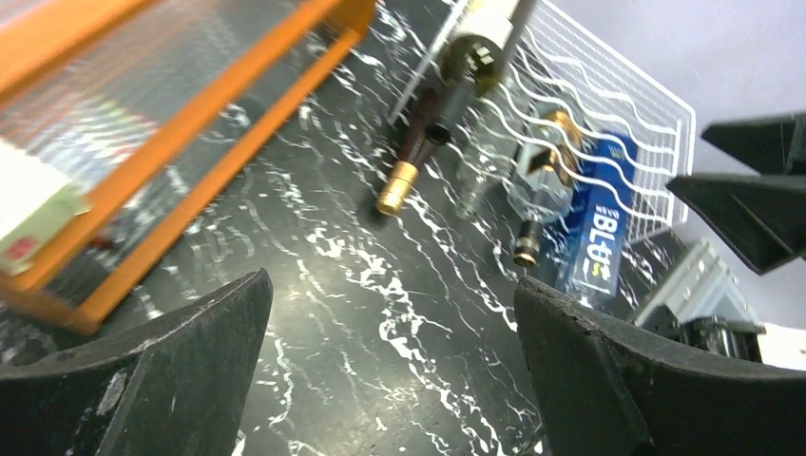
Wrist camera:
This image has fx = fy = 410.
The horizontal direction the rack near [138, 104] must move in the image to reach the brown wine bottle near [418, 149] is right.
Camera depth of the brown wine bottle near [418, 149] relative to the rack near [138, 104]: farther.
